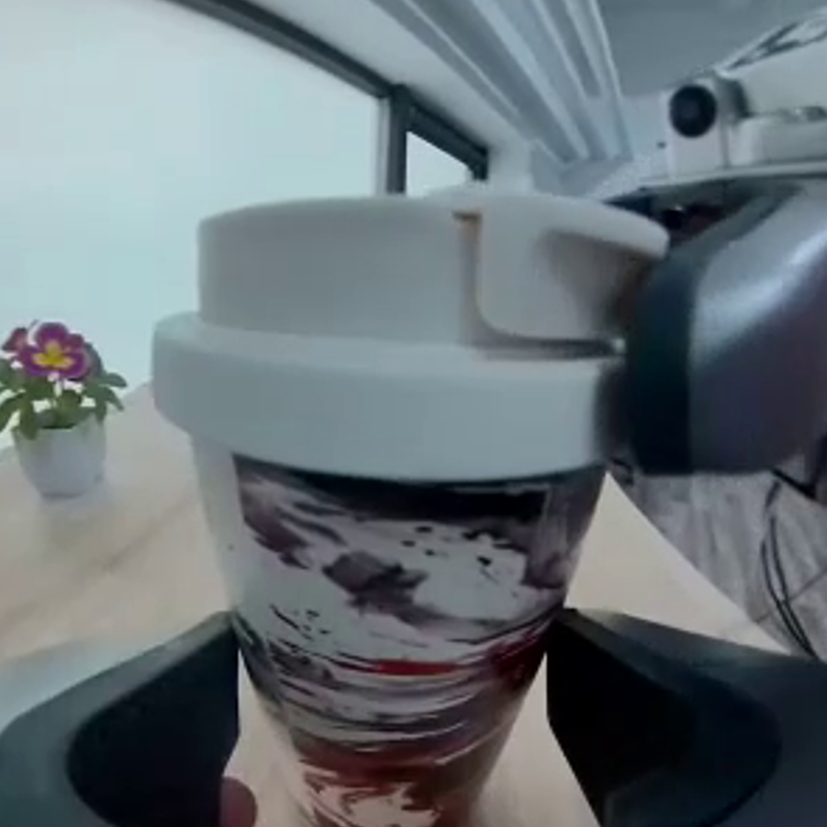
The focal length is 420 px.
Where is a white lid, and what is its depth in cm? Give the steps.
Pixel: (388, 337)
Edge pixels: (389, 476), (420, 198)
Size in pixels = √((420 − 389)² + (476 − 198)²) = 280 px
True size ≈ 3.6 cm
Distance from the camera = focal length × true size / size in pixels = 420 × 3.6 / 280 = 5.4 cm
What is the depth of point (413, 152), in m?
1.743
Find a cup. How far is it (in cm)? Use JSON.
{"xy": [393, 606], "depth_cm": 6.8}
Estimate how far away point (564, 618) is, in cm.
9.6
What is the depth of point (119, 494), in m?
0.348
